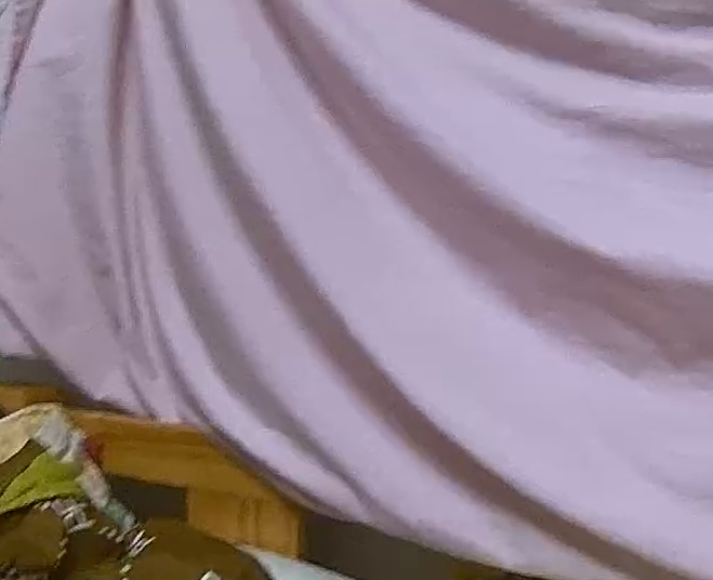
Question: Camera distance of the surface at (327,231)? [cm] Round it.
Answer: 66

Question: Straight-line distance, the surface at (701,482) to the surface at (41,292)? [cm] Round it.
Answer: 66

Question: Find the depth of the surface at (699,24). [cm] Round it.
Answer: 61

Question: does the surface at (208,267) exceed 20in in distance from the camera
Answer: Yes.

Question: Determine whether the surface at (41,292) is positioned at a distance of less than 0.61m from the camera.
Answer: No.

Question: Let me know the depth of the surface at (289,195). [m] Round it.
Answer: 0.68

